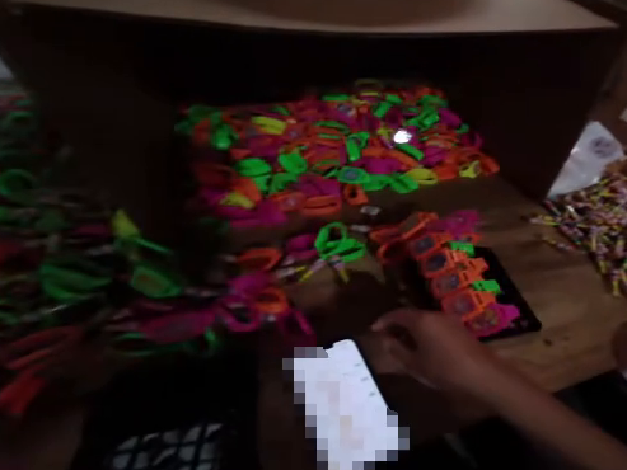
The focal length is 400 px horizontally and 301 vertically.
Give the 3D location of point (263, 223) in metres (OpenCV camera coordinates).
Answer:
(-0.064, -0.023, 0.625)

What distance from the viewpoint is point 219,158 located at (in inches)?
26.41

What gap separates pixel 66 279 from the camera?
51.4 cm

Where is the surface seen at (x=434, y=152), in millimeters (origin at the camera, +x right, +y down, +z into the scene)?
(221, -206, 712)

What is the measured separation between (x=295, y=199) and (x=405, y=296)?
0.872 feet

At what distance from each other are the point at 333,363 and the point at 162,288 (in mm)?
209

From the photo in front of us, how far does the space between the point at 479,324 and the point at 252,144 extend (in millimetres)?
521

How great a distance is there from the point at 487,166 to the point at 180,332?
0.574m

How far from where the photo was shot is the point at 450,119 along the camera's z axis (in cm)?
75.4

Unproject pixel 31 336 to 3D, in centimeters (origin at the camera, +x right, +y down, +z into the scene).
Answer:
(-24.3, 12.2, 47.8)

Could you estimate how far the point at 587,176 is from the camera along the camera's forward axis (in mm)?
561

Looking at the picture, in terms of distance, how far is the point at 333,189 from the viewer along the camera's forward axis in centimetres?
65.8

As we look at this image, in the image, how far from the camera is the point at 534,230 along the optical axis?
0.563 metres

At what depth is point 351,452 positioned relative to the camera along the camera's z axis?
36.5cm

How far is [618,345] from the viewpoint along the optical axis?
394mm

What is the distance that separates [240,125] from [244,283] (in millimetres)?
382

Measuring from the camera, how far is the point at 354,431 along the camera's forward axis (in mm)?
364
